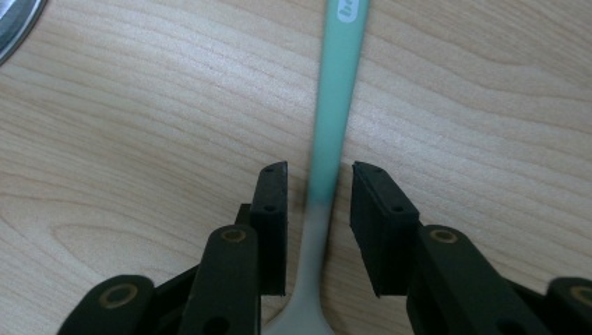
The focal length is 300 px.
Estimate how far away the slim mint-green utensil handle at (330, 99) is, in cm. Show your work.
True size ≈ 1.2 cm
Edge pixels: (317, 97), (349, 103)
Apparent size = √((349 − 317)² + (103 − 97)²) = 33 px
Distance = focal length × true size ÷ apparent size = 300 × 1.2 ÷ 33 = 10.9 cm
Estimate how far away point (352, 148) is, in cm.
11.5
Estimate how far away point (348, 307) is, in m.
0.118
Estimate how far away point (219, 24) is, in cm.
11.4
